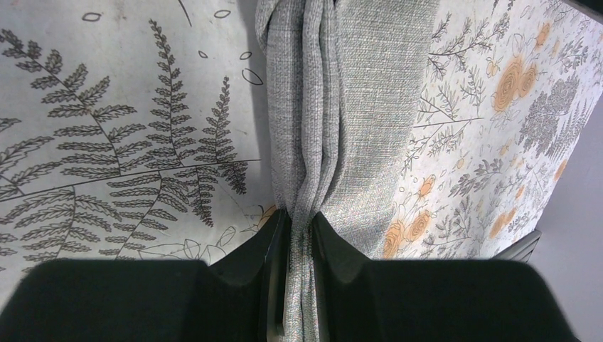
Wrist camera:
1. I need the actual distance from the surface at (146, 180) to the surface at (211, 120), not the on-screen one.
3 centimetres
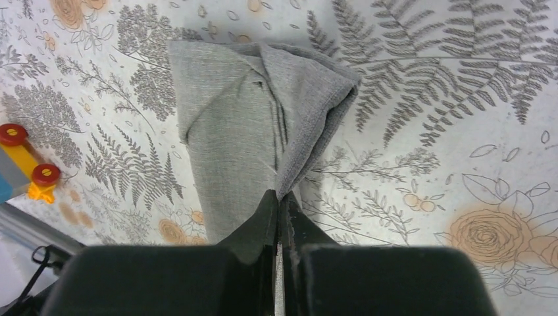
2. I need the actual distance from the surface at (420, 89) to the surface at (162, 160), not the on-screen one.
23 centimetres
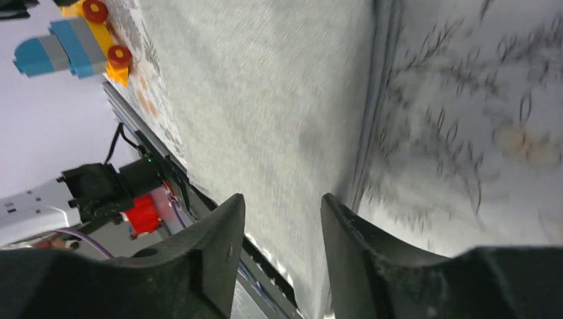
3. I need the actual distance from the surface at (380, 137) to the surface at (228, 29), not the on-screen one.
12 centimetres
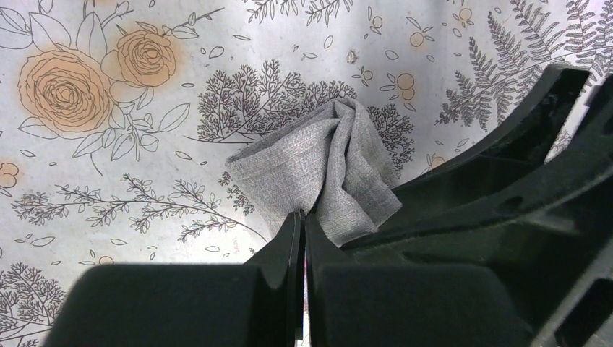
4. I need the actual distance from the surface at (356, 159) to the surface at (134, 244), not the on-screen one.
13 centimetres
